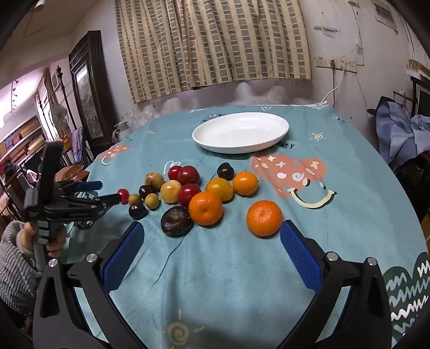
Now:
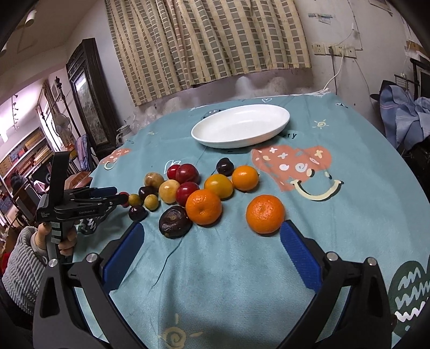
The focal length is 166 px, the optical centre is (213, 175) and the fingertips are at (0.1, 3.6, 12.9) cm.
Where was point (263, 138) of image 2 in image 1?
[263, 146]
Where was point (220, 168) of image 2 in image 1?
[221, 172]
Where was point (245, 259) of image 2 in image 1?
[245, 258]
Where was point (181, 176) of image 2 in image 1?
[183, 177]
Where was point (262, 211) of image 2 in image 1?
[263, 215]
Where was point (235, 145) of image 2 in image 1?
[236, 151]
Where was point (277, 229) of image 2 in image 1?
[275, 231]
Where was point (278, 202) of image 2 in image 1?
[277, 207]
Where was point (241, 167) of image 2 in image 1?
[242, 173]
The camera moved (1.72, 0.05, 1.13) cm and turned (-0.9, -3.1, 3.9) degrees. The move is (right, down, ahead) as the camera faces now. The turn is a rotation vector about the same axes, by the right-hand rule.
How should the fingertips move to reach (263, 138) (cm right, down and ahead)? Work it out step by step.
In image 1: (263, 146)
Lens distortion: small
With the camera's turn undone = (263, 146) rotated by (0.9, 3.1, -3.9) degrees = (271, 139)
Shift in x = 271 - 263 = 8 px, too small to triangulate
Depth: about 30.7 cm
Right of the camera: about 9.8 cm
Down from the camera: about -7.3 cm
From the fingertips = (right, down, depth) - fingertips = (9.8, -7.3, 30.7) - (0.1, 3.6, 12.9) = (9.7, -10.9, 17.8) cm
Would closing now pinch that exact spot? no
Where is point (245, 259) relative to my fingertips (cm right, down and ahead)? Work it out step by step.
In image 1: (245, 258)
Lens distortion: significant, but it mostly cancels in the depth
With the camera's turn undone = (245, 258) rotated by (0.9, 3.1, -3.9) degrees = (260, 253)
Shift in x = 260 - 245 = 15 px
Pixels from centre = 260 - 213 = 47 px
Depth = (focal length * move right - pixels from centre * move ahead) / shift = (166 * 1.72 - 47 * 1.13) / 15 = (285.52 - 53.11) / 15 = 232.41 / 15 = 15.5 cm
Right of the camera: about 3.4 cm
Down from the camera: about 8.8 cm
From the fingertips = (right, down, depth) - fingertips = (3.4, 8.8, 15.5) - (0.1, 3.6, 12.9) = (3.3, 5.2, 2.6) cm
Would closing now pinch that exact spot? no
